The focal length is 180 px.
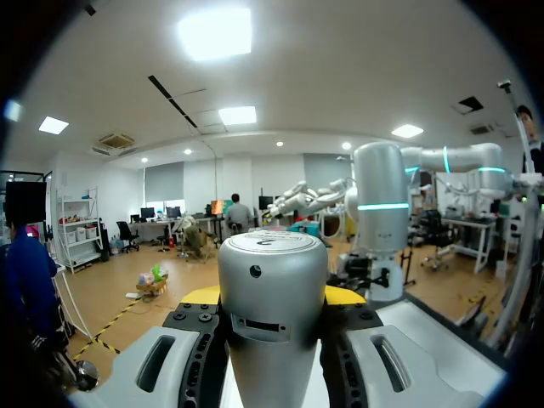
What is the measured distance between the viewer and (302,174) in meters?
4.90

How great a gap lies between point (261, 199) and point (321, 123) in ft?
7.51

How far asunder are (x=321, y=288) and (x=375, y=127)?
13.790 ft

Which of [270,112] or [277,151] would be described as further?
[277,151]

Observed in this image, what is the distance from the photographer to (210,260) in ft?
11.05

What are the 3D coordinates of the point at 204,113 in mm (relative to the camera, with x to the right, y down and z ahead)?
(-1188, -1604, 2493)

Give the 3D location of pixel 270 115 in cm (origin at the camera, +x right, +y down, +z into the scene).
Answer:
(-10.1, -169.1, 287.6)

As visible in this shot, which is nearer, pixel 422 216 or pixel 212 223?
pixel 422 216

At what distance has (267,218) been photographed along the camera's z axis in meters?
1.67

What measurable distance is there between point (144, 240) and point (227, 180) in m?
3.16

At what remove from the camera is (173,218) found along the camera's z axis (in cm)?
436.4

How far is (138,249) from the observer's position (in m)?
3.86

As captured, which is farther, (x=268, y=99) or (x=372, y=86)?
(x=268, y=99)

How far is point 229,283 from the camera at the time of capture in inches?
2.81

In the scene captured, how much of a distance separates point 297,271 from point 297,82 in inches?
98.16

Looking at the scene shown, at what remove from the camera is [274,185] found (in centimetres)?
482.6

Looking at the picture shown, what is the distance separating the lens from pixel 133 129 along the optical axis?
2280 mm
